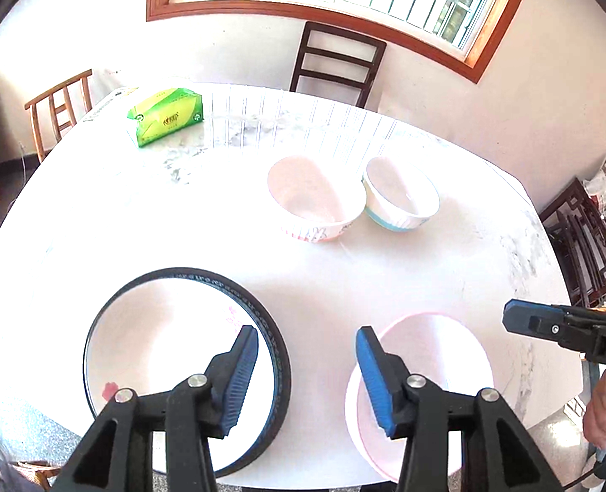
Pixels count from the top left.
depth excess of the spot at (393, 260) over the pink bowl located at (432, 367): 0.106m
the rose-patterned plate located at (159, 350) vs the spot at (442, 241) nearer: The rose-patterned plate located at (159, 350)
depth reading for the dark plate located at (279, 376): 0.190m
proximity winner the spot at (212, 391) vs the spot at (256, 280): The spot at (212, 391)
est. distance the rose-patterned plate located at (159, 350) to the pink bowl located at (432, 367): 0.267m
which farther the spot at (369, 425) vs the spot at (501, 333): The spot at (501, 333)
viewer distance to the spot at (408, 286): 0.305m
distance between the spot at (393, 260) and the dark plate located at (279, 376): 0.211m
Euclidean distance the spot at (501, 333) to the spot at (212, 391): 0.417m
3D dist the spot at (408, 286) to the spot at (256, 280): 0.187m
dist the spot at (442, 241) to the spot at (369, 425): 0.297m
